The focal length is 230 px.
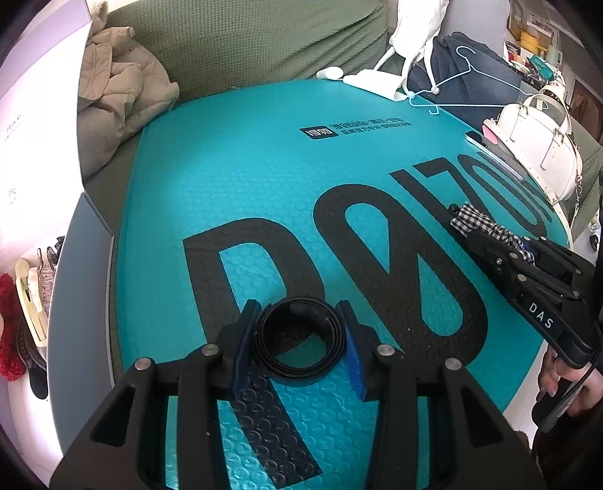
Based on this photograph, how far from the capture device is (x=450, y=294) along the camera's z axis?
13.6 centimetres

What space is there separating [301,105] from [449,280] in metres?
0.34

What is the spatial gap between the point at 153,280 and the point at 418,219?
21.5 cm

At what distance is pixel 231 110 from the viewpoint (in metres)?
0.34

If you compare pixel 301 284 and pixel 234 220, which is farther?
pixel 234 220

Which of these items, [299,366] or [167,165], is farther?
[167,165]

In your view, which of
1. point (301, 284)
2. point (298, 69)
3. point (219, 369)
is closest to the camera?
point (219, 369)

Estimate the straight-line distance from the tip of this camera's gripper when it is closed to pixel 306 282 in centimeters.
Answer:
1.9

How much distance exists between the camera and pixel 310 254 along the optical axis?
0.16 m

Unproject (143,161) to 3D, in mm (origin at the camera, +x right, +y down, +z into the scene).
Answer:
(-205, -108, 245)

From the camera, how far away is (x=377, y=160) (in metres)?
0.23

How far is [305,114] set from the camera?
1.036 ft

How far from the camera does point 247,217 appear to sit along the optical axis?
0.589 feet

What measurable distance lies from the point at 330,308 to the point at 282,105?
1.163 ft

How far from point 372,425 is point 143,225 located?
22.6cm

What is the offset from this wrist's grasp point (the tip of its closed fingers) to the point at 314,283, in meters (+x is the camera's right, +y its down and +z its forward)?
(0.010, -0.010, 0.014)

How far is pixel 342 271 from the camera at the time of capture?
5.90 inches

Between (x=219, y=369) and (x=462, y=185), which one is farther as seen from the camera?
(x=462, y=185)

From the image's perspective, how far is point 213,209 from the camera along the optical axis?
0.609 ft

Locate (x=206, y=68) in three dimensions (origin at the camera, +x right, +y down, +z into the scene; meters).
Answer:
(-0.222, -0.423, 0.414)

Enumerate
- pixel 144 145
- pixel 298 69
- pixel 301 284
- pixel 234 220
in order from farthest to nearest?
pixel 298 69, pixel 144 145, pixel 234 220, pixel 301 284

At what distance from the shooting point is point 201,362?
0.07 m

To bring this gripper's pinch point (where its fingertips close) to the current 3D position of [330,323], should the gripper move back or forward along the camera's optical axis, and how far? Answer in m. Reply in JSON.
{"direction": "back", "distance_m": 0.025}

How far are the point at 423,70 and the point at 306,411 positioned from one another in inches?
28.09

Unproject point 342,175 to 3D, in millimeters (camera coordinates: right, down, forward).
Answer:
(42, -65, 214)

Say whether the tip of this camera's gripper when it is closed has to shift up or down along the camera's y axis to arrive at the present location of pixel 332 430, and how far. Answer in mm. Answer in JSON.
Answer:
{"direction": "down", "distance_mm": 59}

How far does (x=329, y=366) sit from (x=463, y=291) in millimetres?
117
